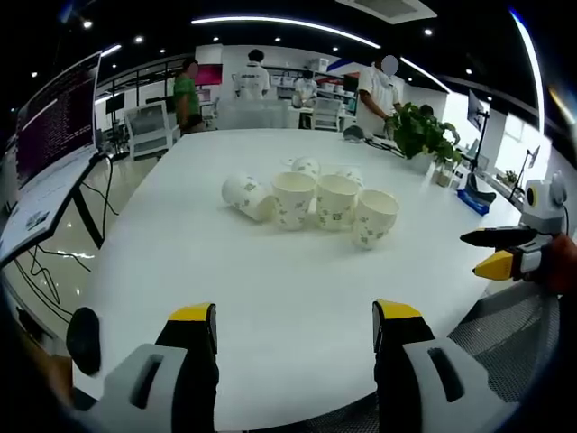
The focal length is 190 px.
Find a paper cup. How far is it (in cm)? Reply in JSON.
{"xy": [337, 185], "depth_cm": 33.5}
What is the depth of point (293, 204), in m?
0.29
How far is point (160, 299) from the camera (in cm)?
19.6
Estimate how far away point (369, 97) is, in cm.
121.4
